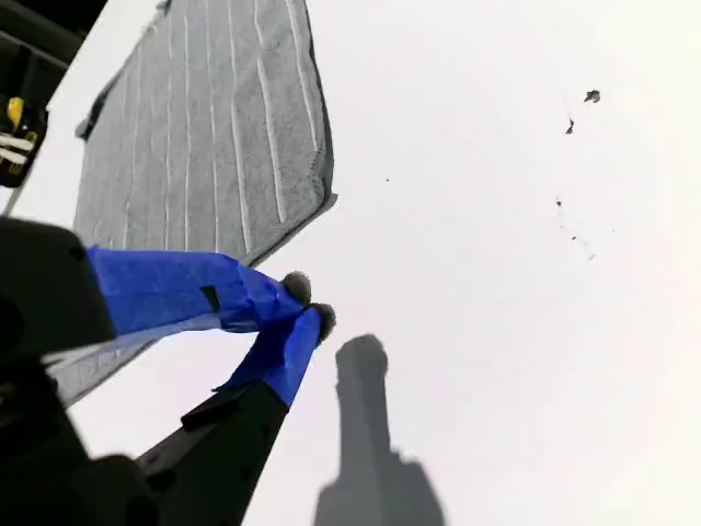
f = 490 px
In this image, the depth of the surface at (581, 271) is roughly 121 millimeters.
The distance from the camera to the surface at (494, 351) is 131 millimeters.
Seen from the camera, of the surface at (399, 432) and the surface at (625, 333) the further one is the surface at (399, 432).
